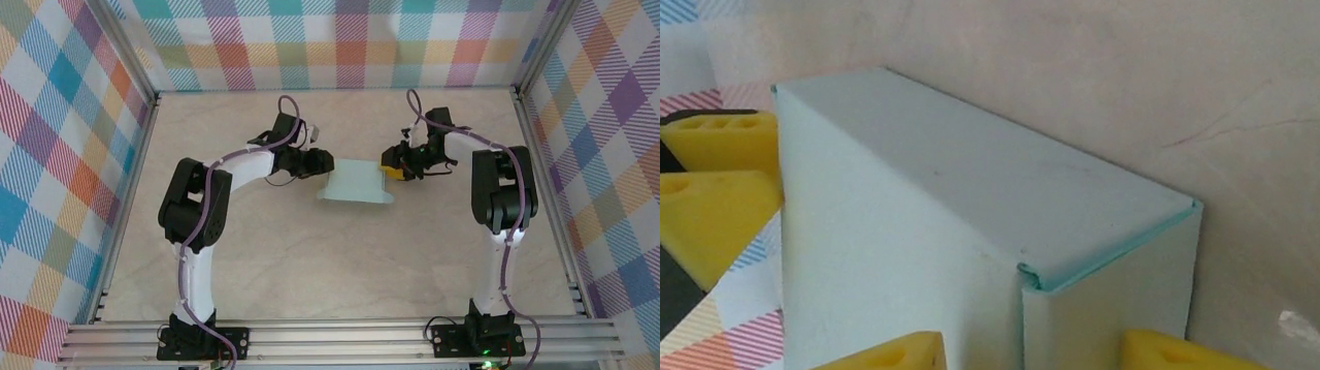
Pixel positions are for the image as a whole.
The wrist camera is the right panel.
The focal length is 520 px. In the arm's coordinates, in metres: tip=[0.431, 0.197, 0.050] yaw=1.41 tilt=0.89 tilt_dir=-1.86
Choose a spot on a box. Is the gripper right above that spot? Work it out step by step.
Box: pixel (990, 187)
Going straight down, the gripper lands at: (1031, 357)
Error right in the picture ≈ -0.022 m
Error up in the picture ≈ 0.024 m
Picture right, in the arm's axes = (cos(yaw), sin(yaw)) = (cos(1.41), sin(1.41)) = (0.160, 0.987)
Picture up, in the arm's axes = (-sin(yaw), cos(yaw)) = (-0.987, 0.160)
Move = error right · picture right + error up · picture up = -0.022 · (0.160, 0.987) + 0.024 · (-0.987, 0.160) = (-0.027, -0.018) m
Target = tip + move = (0.431, 0.197) + (-0.027, -0.018) = (0.404, 0.179) m
Distance to move = √((-0.027)² + (-0.018)²) = 0.032 m
Lined up (within 0.02 m)? 0.032 ≥ 0.02, so no
